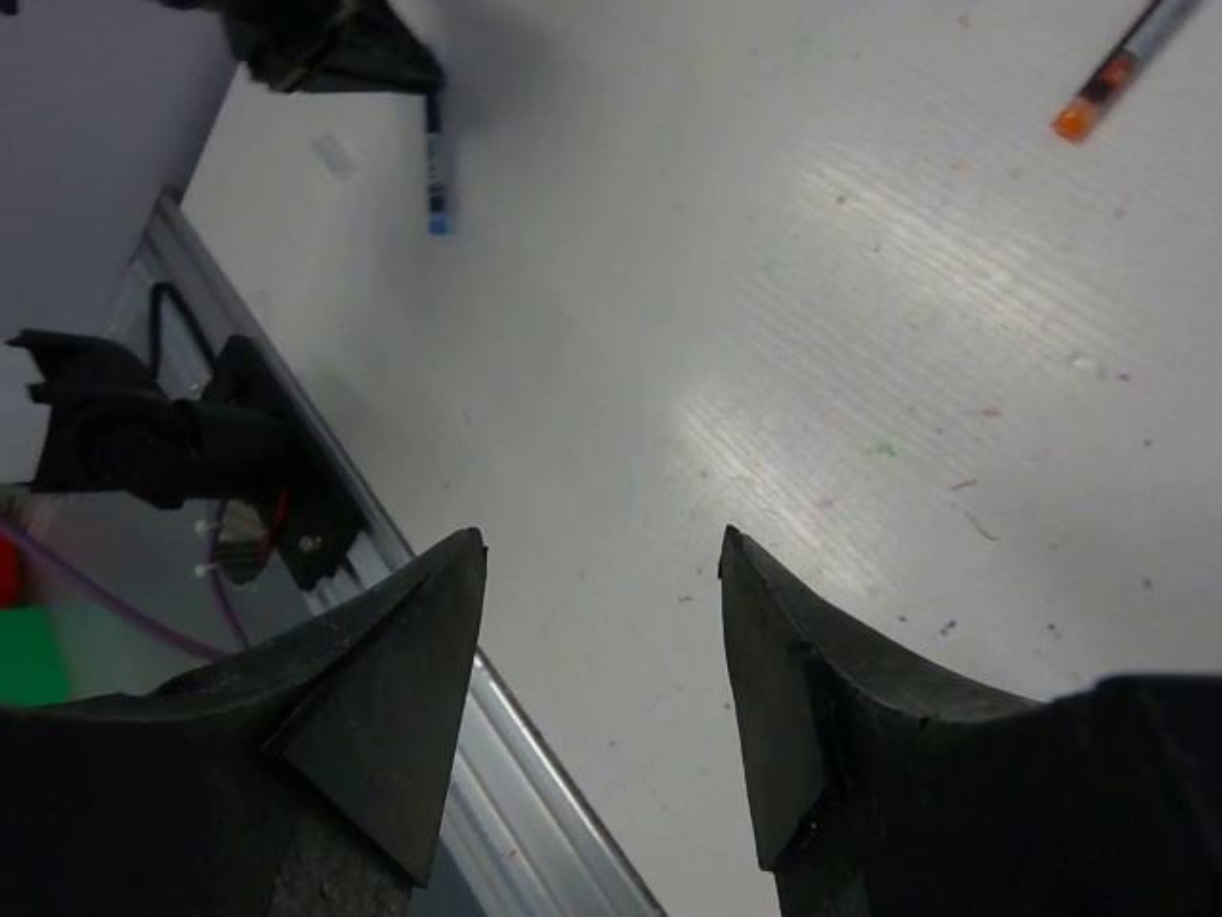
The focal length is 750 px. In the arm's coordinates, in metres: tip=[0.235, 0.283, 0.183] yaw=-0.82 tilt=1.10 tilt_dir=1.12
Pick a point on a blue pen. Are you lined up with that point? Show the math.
Blue pen: at (440, 209)
Spot straight below the gripper: (870, 540)
Gap right in the image ≈ -0.240 m
Gap up in the image ≈ 0.190 m
Image right, in the arm's axes = (cos(yaw), sin(yaw)) = (cos(-0.82), sin(-0.82)) = (0.682, -0.731)
Image up, in the arm's axes = (-sin(yaw), cos(yaw)) = (0.731, 0.682)
Move = gap right * image right + gap up * image up = -0.240 * (0.682, -0.731) + 0.190 * (0.731, 0.682) = (-0.025, 0.305) m
Target = tip + move = (0.235, 0.283) + (-0.025, 0.305) = (0.210, 0.588) m
Distance to move = sqrt((-0.025)^2 + 0.305^2) = 0.306 m
Lined up (within 0.02 m)? 0.306 >= 0.02, so no
